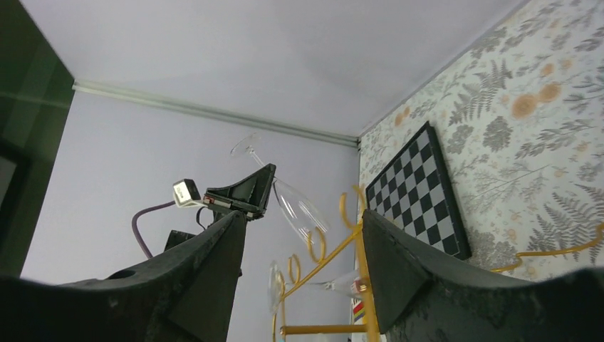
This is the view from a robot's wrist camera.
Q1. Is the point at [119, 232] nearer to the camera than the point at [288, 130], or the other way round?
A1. The point at [119, 232]

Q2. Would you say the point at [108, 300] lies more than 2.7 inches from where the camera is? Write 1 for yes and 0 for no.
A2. 0

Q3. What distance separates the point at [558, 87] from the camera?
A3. 17.2 inches

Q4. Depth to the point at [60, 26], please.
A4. 28.3 inches

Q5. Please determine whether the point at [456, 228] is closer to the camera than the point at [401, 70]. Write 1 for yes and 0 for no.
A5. 1

